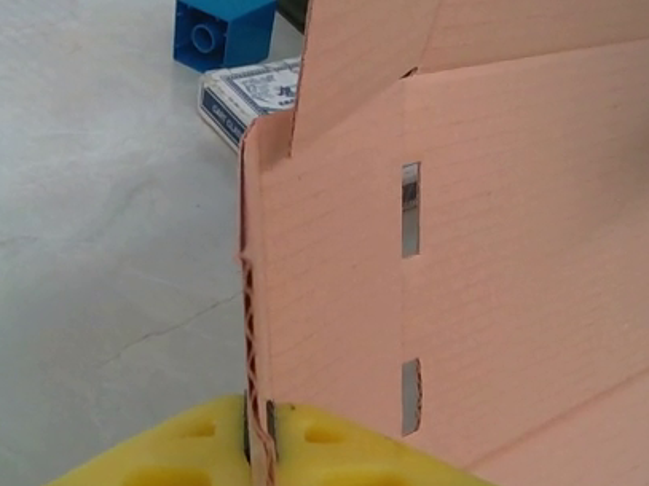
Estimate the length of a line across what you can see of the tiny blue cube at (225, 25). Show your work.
Physical size ≈ 4.6 cm
Endpoints: (176, 25), (271, 25)
Size in pixels = 271 − 176 = 95 px
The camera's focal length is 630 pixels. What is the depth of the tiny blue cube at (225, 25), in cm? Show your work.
Depth = focal length × physical size ÷ size in pixels = 630 × 4.6 ÷ 95 = 30.5 cm
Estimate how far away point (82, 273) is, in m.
0.196
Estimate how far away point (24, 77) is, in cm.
27.8
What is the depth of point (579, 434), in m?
0.169
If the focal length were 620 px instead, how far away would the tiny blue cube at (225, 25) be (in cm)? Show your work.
Depth = focal length × physical size ÷ size in pixels = 620 × 4.6 ÷ 95 = 30.0 cm
